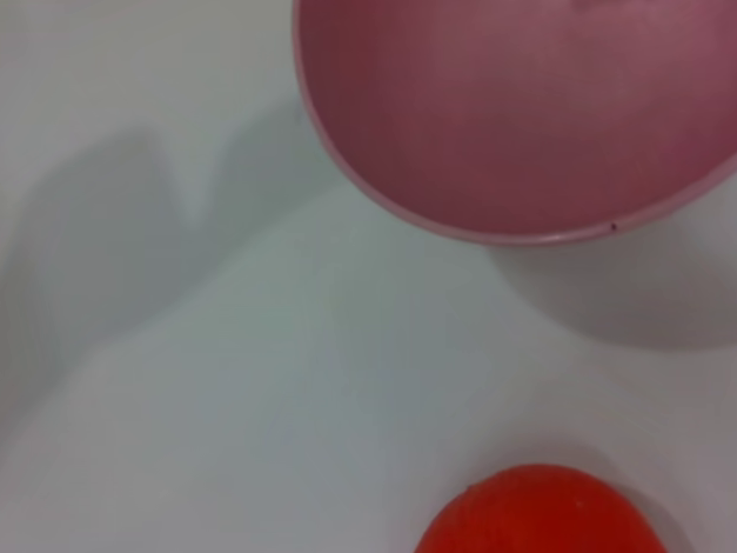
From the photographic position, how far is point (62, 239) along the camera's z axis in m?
0.329

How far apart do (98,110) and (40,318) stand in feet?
0.379

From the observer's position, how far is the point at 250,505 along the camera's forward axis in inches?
9.64

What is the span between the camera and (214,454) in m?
0.258

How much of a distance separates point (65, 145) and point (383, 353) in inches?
8.23

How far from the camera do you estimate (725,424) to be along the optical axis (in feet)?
0.701

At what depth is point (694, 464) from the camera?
21.1 centimetres

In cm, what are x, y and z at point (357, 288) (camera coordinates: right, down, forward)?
(-0.4, 0.5, 27.2)

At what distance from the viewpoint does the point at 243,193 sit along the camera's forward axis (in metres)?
0.311

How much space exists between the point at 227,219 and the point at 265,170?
28 millimetres

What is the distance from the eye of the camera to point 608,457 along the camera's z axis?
0.219m

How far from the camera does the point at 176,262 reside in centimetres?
30.4

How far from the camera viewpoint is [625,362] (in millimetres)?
230

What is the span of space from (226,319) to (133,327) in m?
0.042

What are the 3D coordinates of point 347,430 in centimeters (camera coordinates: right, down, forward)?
(-0.7, 5.3, 24.7)

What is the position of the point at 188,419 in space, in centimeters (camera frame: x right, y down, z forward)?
(-6.7, 5.3, 26.7)

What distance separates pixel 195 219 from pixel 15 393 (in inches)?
3.99

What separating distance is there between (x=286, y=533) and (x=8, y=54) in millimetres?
324
